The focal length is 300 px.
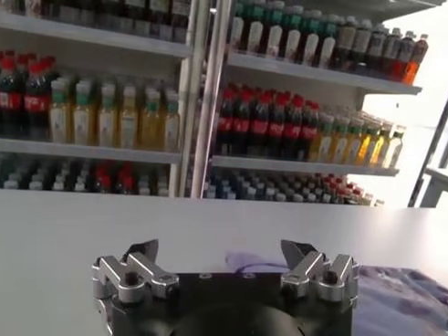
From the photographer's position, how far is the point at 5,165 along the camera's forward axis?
1.034 metres

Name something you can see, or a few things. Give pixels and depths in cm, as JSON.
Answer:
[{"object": "shirt", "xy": [408, 293], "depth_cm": 38.6}]

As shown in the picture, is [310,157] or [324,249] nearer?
[324,249]

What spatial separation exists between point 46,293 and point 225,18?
0.817 metres

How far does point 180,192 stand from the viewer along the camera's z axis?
3.494 feet

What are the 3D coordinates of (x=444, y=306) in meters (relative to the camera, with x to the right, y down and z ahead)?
(0.258, 0.162, 0.367)

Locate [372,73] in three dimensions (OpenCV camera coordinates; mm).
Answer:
(593, -377, 1250)

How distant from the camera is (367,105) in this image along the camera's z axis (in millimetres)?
1609

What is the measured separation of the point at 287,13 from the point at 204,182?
2.179 feet

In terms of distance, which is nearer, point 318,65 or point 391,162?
point 318,65

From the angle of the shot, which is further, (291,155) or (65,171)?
(291,155)

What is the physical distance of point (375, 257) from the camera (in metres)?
0.473

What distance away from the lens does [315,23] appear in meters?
1.112

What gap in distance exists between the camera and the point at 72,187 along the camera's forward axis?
1.012 metres

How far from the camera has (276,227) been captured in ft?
1.646

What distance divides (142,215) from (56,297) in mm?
190

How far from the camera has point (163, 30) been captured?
96.3 cm

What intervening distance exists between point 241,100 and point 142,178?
0.484 m
